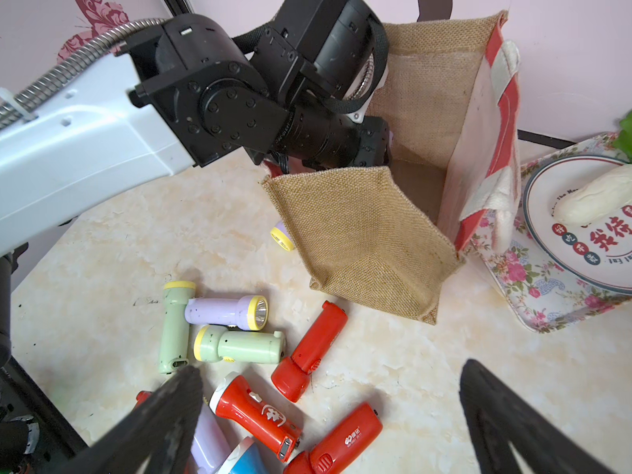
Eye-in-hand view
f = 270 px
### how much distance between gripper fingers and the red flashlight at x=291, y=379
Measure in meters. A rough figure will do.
0.27

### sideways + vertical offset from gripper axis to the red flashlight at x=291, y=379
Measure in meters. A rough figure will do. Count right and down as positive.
[-0.05, 0.22]

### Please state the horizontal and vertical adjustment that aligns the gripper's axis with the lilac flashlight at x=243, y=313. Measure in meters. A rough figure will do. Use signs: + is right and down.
[-0.12, 0.18]

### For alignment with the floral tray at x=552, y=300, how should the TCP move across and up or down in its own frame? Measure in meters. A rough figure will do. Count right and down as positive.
[0.30, 0.15]

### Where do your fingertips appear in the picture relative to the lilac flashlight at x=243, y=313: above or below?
below

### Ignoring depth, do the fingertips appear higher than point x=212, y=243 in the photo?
no

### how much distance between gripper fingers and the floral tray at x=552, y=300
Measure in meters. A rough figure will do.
0.40

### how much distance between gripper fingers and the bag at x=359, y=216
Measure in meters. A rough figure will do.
0.16

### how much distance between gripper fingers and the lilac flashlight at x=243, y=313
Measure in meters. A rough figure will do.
0.31

